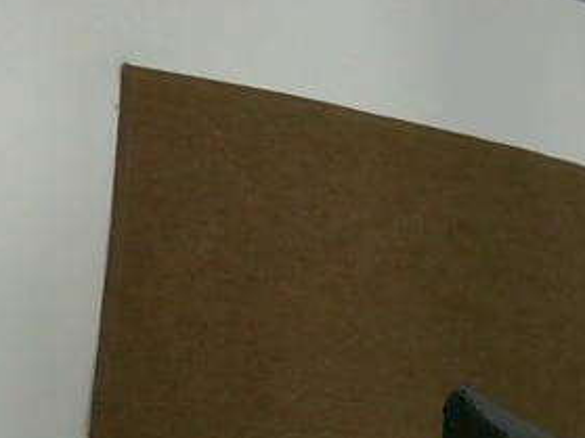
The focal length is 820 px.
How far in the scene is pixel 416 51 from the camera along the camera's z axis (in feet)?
2.175

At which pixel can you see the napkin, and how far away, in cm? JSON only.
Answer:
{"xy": [401, 411], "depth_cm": 53.5}

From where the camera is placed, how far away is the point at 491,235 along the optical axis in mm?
620

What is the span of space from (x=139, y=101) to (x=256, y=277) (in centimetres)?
14.1

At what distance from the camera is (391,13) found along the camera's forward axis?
66.8cm

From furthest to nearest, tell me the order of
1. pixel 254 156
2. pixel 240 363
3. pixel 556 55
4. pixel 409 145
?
pixel 556 55 > pixel 409 145 > pixel 254 156 > pixel 240 363

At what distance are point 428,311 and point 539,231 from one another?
4.96 inches

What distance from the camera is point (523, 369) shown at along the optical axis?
1.922 ft

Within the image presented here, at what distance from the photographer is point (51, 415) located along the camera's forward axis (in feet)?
1.466

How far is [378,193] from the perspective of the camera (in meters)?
0.594

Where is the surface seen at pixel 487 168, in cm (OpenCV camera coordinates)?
(14.5, -3.7, 64.5)

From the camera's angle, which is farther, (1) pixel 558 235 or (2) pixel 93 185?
(1) pixel 558 235

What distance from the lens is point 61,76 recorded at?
0.532 m

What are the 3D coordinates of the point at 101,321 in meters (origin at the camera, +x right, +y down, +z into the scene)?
(-0.114, 0.061, 0.479)

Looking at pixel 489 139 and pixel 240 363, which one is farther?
pixel 489 139

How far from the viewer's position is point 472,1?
709 mm

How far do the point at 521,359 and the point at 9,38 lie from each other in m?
0.410

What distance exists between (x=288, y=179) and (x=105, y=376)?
186mm
